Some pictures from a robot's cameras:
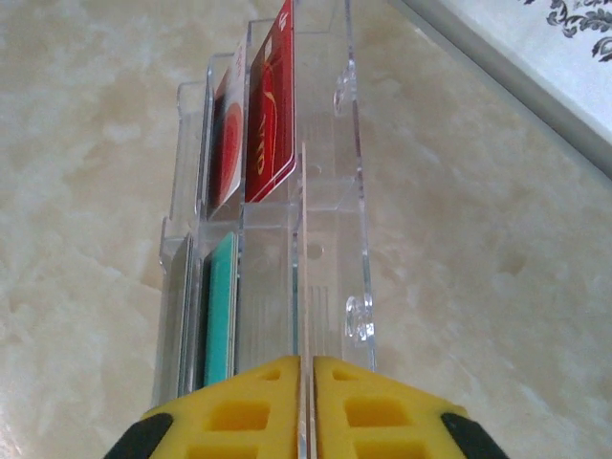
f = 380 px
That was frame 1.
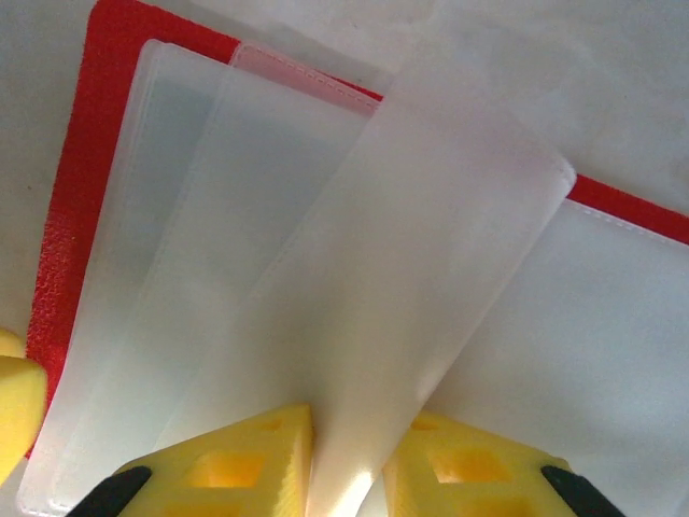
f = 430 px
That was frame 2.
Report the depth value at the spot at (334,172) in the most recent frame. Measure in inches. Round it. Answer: 3 inches
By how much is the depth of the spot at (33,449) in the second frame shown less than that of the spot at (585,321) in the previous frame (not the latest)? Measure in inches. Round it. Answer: 5 inches
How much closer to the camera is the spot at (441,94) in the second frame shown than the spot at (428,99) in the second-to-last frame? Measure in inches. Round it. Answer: 7 inches
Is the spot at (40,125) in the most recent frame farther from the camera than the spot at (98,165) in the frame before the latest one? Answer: no
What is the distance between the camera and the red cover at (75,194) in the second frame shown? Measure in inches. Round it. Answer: 3 inches
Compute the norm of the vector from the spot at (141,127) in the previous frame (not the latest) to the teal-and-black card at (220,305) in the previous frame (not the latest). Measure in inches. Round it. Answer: 6 inches
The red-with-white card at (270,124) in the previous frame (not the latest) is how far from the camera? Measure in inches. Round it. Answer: 7 inches
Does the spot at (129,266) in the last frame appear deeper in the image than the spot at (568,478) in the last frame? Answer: yes
